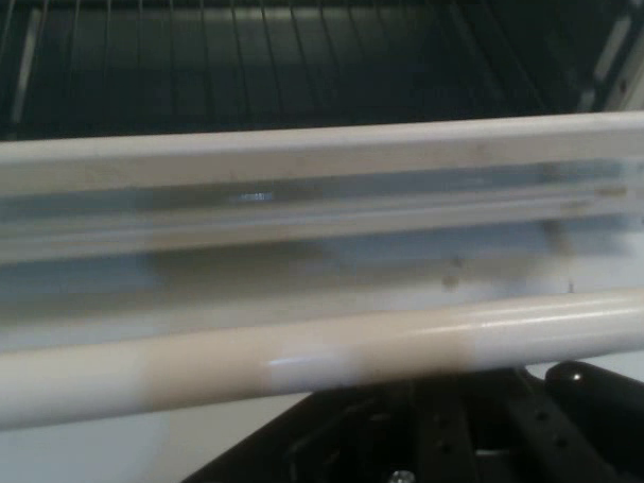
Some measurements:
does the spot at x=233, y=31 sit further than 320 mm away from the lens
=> yep
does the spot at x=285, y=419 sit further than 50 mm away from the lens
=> yep
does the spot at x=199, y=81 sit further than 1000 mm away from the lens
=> nope
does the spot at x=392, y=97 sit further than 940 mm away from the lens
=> nope
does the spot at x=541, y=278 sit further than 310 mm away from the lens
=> yep
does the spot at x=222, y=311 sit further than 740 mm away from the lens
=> nope
